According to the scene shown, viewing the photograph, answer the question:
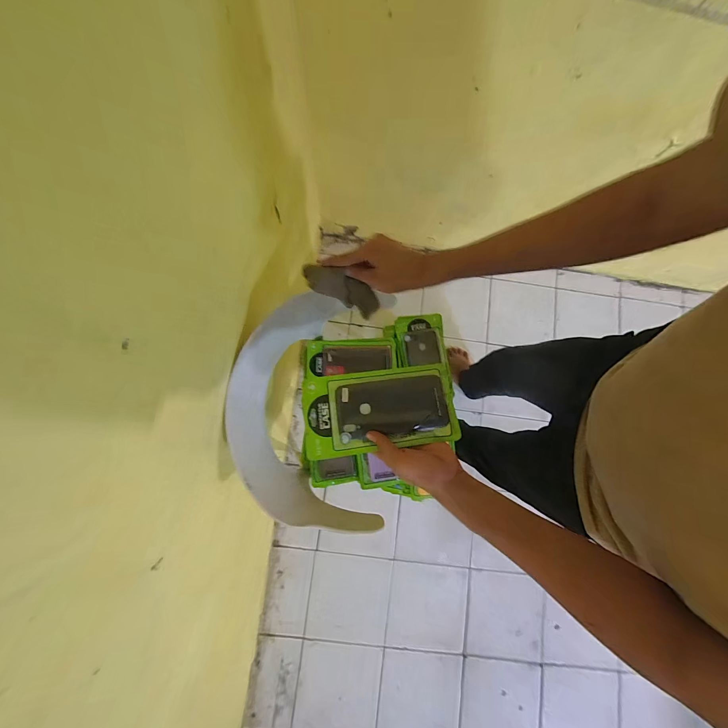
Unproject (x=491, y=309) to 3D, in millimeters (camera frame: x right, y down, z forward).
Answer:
(538, -228, 1322)

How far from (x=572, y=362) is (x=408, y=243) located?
2.911 ft

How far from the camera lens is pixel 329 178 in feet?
3.113

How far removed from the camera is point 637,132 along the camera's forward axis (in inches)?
30.47

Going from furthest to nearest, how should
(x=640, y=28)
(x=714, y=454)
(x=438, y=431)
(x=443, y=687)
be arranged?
(x=443, y=687) > (x=640, y=28) > (x=438, y=431) > (x=714, y=454)

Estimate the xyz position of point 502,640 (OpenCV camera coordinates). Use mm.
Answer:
(508, 1014, 1148)

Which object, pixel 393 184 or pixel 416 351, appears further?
pixel 393 184

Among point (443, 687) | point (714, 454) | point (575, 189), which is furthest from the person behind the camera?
point (443, 687)

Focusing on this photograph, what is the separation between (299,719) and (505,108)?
1975 mm

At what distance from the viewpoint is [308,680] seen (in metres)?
1.116

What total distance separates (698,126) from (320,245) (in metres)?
1.146

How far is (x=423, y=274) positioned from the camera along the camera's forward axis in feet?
1.386

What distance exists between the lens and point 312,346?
29.04 inches

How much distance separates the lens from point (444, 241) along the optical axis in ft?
4.215

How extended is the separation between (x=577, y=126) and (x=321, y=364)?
0.862 metres

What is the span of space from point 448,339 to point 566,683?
4.336ft

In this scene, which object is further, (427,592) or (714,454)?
(427,592)

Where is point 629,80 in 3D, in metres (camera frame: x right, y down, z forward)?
(0.561, -0.598, 0.662)

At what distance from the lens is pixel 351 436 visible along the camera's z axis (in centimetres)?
42.7

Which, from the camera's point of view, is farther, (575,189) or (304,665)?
(304,665)

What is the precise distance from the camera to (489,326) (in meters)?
1.334

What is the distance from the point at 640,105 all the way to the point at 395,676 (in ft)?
6.018

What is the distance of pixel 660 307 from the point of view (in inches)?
52.64
